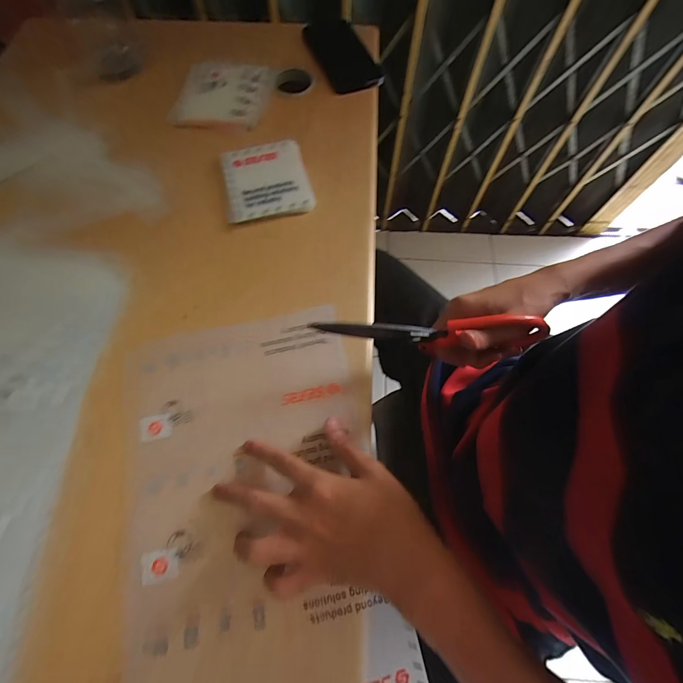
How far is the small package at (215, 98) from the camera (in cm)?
46.2
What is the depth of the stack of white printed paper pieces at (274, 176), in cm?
40.3
